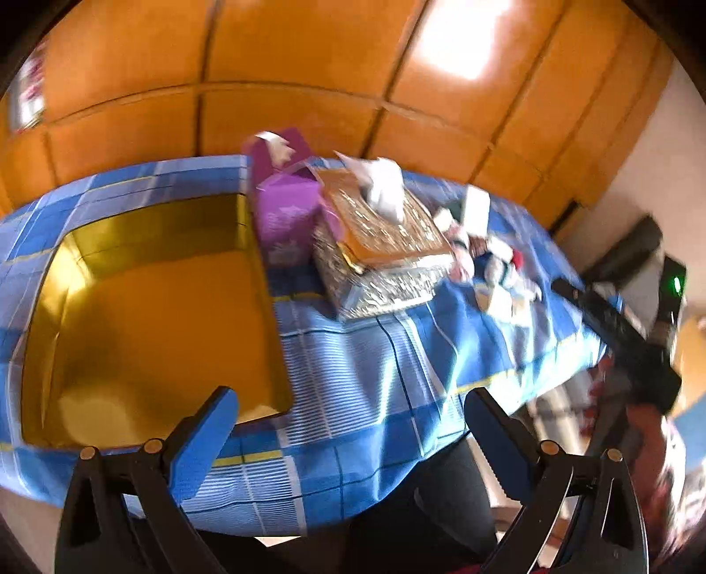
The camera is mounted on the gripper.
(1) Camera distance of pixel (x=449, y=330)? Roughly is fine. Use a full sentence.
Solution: Seen from the camera, pixel (x=449, y=330) lies at a depth of 0.33 metres.
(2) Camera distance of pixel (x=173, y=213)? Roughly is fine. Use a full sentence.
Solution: Seen from the camera, pixel (x=173, y=213) lies at a depth of 0.29 metres.
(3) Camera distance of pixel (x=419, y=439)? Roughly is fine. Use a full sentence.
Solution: Seen from the camera, pixel (x=419, y=439) lies at a depth of 0.24 metres.
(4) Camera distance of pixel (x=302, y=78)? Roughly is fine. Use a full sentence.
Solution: Seen from the camera, pixel (x=302, y=78) lies at a depth of 0.38 metres.
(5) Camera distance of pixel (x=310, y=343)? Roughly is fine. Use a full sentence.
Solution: Seen from the camera, pixel (x=310, y=343) lies at a depth of 0.27 metres.
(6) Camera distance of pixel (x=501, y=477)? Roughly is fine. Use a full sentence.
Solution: Seen from the camera, pixel (x=501, y=477) lies at a depth of 0.07 metres.
